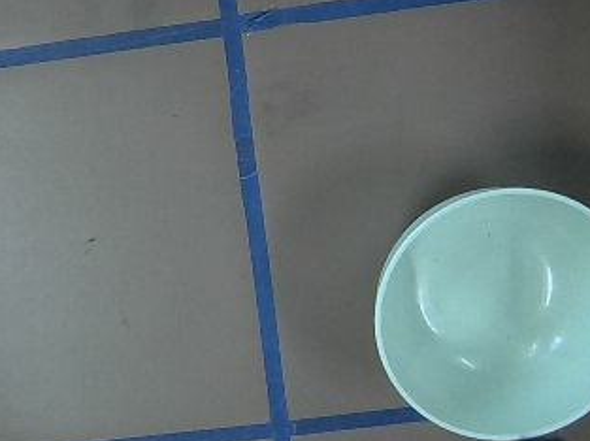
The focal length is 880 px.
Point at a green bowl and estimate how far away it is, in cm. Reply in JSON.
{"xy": [508, 293], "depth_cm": 49.2}
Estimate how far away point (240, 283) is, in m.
0.50
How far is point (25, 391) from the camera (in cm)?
52.2
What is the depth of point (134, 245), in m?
0.50
